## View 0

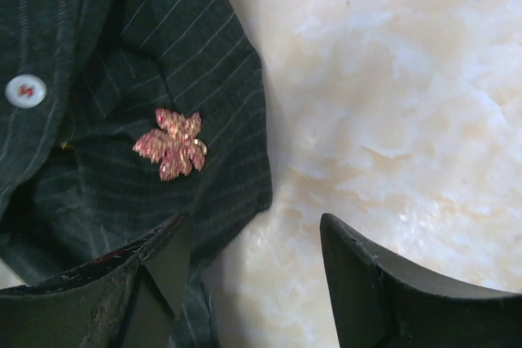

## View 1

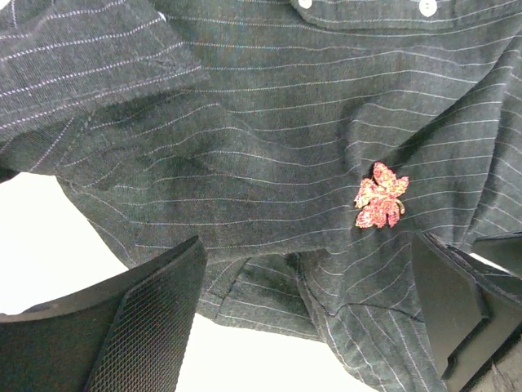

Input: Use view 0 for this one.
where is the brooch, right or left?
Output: left
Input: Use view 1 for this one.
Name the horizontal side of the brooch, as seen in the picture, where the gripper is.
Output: left
